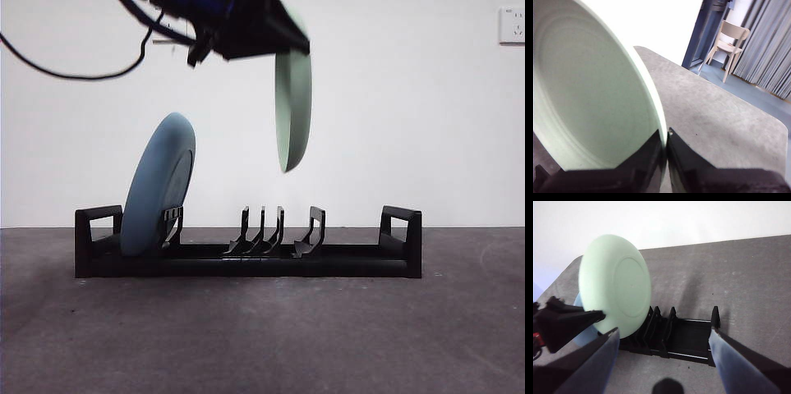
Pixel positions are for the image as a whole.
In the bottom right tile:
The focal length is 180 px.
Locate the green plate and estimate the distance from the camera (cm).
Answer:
(615, 287), 33.5 cm

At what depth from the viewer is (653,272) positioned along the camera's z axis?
2.413 feet

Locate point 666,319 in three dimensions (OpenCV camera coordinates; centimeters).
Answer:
(0.5, 6.6, 53.6)

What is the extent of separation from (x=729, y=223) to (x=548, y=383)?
2.459 feet

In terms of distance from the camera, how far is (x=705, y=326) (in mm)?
491

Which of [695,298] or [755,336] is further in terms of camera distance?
[695,298]

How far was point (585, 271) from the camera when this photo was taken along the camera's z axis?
302 millimetres

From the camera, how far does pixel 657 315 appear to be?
513mm

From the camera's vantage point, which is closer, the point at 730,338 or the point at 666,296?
the point at 730,338

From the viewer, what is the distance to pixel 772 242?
64.6 centimetres

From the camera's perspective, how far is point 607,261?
1.044 feet

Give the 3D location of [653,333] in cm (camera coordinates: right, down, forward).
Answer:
(-3.2, 10.0, 49.5)

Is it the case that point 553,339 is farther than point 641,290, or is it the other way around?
point 641,290

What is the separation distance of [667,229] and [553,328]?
2.037 ft

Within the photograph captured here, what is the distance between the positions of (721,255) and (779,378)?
66.8 centimetres

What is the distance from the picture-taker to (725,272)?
617 millimetres

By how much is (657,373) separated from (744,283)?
0.365 m

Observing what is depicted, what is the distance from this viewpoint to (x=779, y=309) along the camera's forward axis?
471mm
